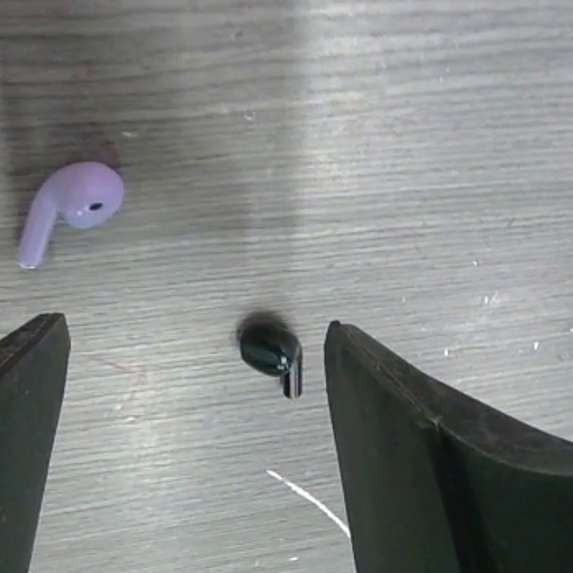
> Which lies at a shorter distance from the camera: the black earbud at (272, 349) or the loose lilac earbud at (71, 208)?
loose lilac earbud
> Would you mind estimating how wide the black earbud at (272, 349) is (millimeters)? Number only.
15
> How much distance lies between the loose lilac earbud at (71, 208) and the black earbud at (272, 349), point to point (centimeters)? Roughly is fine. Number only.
7
